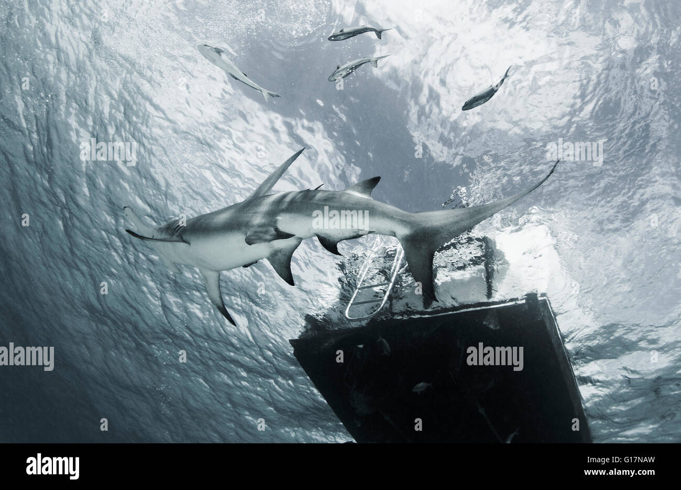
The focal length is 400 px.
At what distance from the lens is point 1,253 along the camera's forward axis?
20578mm

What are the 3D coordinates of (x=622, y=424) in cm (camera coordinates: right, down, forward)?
(1069, 678, 1509)

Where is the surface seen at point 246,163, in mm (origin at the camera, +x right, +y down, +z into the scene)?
(-2381, -2075, 10141)

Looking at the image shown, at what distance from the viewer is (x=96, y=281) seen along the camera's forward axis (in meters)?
17.8

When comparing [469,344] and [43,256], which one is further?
[43,256]

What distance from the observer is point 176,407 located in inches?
974

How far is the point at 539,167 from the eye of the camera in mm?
8523

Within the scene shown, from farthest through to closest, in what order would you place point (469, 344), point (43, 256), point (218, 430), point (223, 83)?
point (218, 430) → point (43, 256) → point (223, 83) → point (469, 344)

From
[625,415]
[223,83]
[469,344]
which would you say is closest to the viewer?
[469,344]

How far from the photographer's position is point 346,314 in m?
8.80

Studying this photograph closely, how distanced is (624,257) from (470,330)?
209 inches

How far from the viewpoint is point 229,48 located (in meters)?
8.74

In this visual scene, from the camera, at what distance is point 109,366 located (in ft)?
81.4

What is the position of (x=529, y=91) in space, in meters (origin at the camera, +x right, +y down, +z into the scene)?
(3.76, -3.05, 7.91)

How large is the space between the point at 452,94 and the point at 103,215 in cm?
1214

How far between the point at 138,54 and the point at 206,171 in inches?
122

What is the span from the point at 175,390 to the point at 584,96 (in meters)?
23.4

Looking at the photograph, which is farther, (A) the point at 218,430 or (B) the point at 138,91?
(A) the point at 218,430

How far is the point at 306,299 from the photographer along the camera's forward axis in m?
11.9

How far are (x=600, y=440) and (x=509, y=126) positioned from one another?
1466 centimetres

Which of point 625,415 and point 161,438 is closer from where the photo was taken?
point 625,415

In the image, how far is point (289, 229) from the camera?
3.52 meters

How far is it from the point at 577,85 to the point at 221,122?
7.79 m
